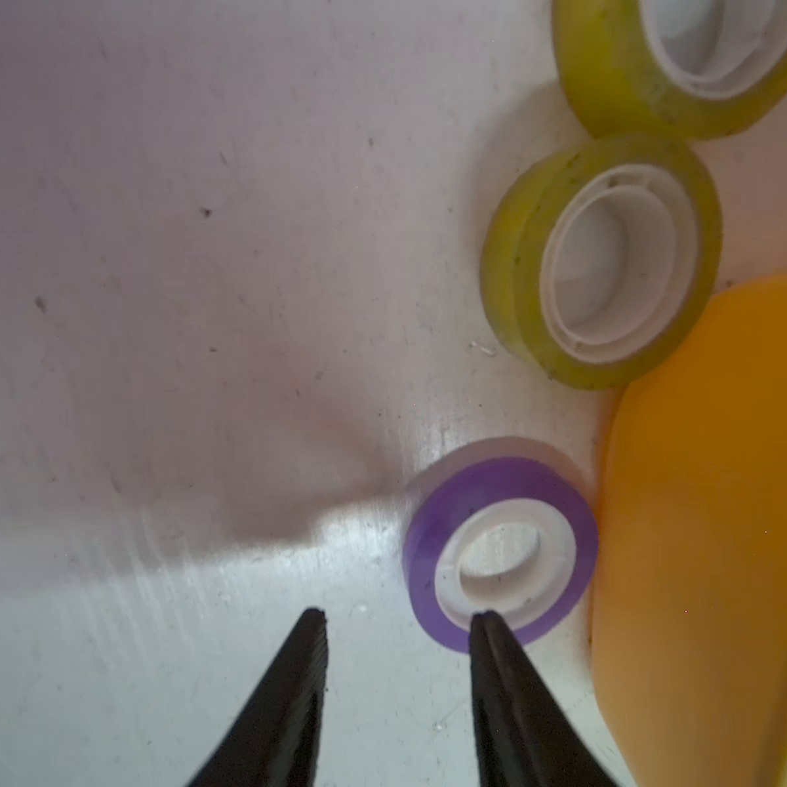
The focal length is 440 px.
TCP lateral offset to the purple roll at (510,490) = right 1 in
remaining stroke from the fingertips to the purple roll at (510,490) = 1 in
